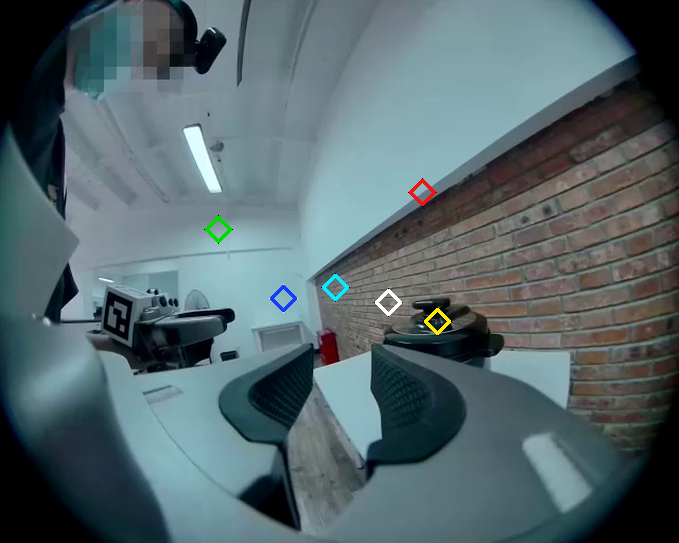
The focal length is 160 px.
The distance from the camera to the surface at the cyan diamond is 2.01 meters.
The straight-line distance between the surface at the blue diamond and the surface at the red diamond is 2.82 meters.
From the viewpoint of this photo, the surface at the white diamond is 1.07 meters away.
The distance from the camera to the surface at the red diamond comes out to 0.58 meters.
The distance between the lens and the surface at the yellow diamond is 0.32 meters.
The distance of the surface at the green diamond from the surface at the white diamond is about 3.34 meters.
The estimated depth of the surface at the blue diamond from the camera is 2.86 meters.
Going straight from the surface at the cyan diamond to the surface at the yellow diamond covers 1.73 meters.
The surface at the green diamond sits 2.66 meters from the camera.
